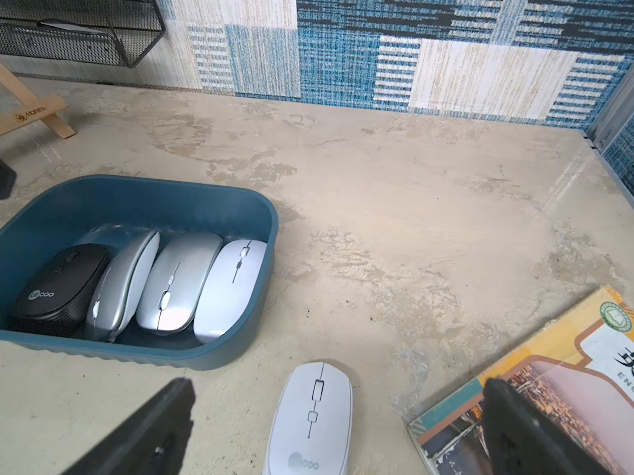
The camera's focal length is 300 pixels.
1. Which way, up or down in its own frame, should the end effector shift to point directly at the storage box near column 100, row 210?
down
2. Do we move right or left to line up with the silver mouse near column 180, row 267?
left
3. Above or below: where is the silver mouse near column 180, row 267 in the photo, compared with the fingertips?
Above.
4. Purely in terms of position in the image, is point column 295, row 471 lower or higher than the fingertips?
Lower.
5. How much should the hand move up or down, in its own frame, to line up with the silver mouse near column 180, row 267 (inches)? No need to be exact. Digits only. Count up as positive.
-3
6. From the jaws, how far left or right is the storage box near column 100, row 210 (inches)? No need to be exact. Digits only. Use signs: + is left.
+11
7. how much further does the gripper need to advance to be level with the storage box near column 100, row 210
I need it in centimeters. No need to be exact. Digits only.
25
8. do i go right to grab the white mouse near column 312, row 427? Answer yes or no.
No.
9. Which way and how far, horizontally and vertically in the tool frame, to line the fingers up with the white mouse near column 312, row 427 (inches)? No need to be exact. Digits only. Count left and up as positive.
+1, -5
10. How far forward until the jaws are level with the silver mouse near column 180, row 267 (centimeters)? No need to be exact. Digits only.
18
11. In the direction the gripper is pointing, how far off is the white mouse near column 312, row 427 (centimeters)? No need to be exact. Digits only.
7
